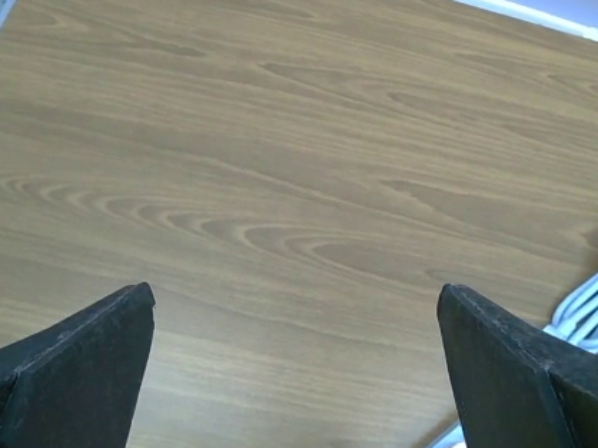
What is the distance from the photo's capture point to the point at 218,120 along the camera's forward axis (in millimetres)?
492

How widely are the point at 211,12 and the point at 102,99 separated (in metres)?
0.137

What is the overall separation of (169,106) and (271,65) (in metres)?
0.102

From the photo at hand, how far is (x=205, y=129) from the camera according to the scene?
0.487 meters

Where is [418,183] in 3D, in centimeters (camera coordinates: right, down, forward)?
(10.6, -3.5, 49.3)

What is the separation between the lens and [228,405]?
402 millimetres

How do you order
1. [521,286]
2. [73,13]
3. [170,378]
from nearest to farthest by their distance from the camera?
[170,378] → [521,286] → [73,13]

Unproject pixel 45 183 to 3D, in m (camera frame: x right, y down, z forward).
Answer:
(-0.202, -0.032, 0.450)

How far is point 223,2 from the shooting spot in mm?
544

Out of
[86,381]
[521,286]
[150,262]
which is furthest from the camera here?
[521,286]

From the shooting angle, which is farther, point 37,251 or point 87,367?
point 37,251

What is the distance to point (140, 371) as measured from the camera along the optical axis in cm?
14.3

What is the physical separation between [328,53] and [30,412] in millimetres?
492

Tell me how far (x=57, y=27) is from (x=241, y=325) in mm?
317

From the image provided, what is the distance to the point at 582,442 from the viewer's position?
7.2 cm

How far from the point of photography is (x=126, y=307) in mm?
133

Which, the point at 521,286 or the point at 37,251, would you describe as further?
the point at 521,286

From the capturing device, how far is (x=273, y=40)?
534mm

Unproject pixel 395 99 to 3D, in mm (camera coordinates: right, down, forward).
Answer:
(91, -117, 525)

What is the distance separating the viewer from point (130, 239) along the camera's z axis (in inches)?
17.37

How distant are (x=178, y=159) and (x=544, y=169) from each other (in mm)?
334

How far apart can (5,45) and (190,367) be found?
326 mm

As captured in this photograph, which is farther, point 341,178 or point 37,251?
point 341,178
